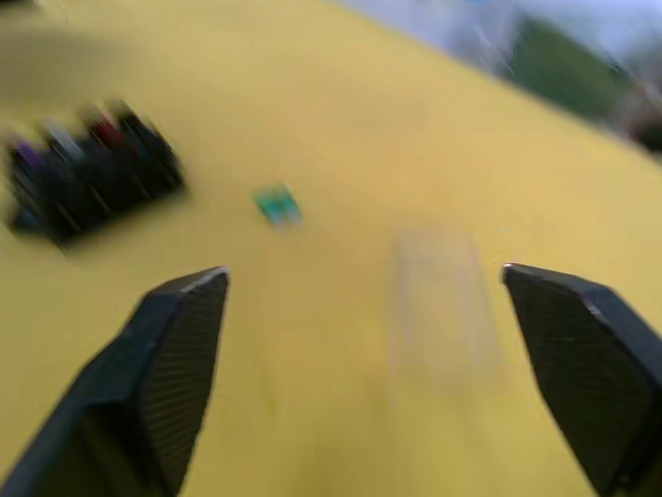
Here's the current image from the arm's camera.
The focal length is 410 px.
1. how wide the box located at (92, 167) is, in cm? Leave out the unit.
5
